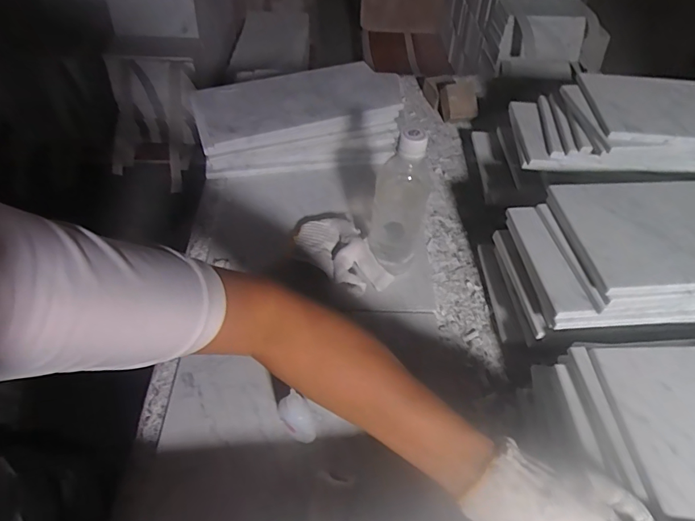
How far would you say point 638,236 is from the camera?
0.471 metres

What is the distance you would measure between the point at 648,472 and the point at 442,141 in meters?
0.609

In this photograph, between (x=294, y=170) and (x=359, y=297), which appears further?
(x=294, y=170)

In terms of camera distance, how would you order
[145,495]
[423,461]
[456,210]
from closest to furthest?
[423,461]
[145,495]
[456,210]

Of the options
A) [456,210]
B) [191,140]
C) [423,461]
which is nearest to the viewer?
[423,461]

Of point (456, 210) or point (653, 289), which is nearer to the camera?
point (653, 289)

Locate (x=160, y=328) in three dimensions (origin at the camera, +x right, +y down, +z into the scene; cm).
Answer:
(-11.1, 4.0, 26.6)

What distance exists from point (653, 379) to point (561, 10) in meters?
1.638

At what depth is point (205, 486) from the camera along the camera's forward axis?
1.429 ft

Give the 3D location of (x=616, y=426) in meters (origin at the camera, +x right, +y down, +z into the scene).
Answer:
(0.227, 0.140, 0.378)

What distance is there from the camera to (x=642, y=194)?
51.3 centimetres

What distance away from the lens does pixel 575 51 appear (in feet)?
5.434

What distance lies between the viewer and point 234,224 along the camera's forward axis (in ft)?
2.209

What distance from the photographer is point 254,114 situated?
27.26 inches

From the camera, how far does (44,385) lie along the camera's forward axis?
66.2 cm

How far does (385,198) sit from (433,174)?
0.820ft

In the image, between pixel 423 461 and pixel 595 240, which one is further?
pixel 595 240

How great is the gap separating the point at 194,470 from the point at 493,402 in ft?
1.057

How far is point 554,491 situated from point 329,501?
0.701 ft

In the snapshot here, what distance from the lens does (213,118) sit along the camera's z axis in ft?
2.233

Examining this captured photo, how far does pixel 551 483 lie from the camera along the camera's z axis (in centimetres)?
30.1

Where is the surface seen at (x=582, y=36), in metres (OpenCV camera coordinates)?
(0.857, -0.819, 1.636)

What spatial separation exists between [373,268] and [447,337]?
0.415ft
